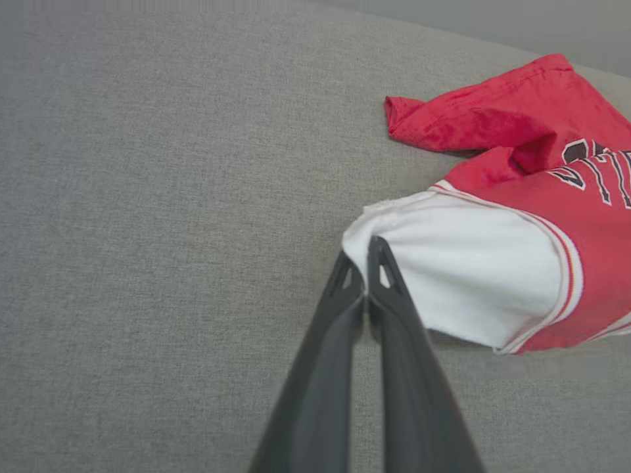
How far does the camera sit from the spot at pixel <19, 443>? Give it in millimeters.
Approximately 182 millimeters.

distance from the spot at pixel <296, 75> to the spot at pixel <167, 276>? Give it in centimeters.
Approximately 19.6 centimeters.

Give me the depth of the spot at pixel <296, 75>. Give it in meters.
Approximately 0.282 meters.

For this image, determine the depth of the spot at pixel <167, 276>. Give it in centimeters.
Approximately 21.2 centimeters.

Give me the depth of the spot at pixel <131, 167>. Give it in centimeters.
Approximately 23.5 centimeters.

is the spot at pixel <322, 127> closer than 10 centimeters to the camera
No.

